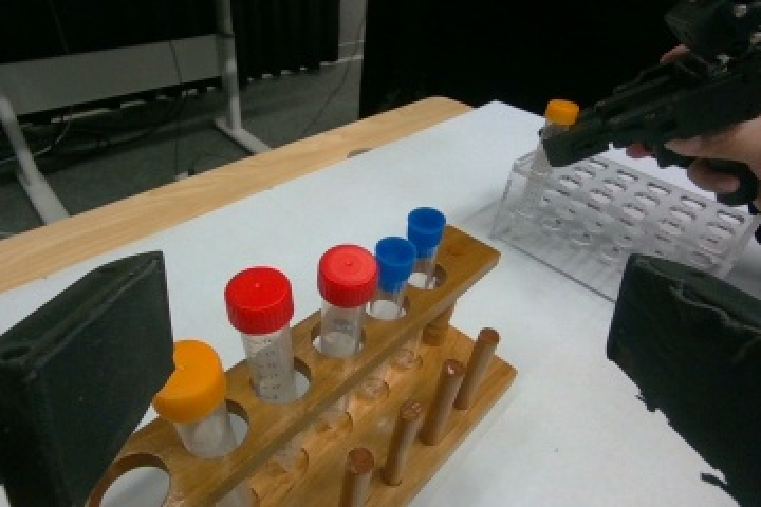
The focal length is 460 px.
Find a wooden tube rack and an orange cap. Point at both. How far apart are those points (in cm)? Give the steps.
Wooden tube rack: at (206, 480), depth ~ 14.3 cm
Orange cap: at (189, 396), depth ~ 12.3 cm
Offset in the image plane ~ 3.3 cm
Depth offset = 14.3 - 12.3 = 2.0 cm
Total distance = sqrt(offset in the image plane**2 + depth offset**2) = sqrt(3.3**2 + 2.0**2) = 3.9 cm
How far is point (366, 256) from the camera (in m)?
0.16
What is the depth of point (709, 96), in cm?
27.6
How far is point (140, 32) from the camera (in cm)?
184.0
